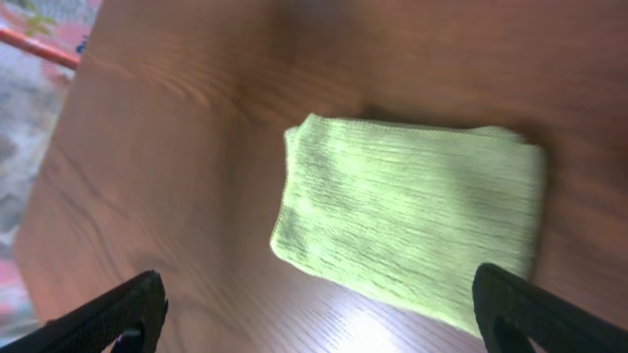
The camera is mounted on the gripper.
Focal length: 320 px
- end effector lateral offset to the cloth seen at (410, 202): 2.2 inches to the right.
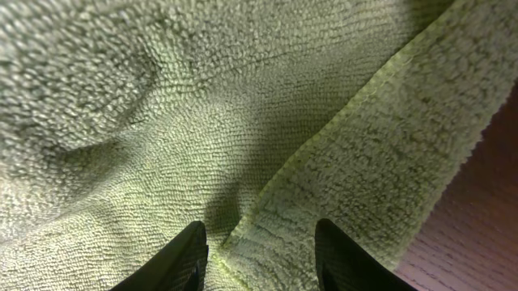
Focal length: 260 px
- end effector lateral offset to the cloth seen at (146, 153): 1.4 inches to the left.
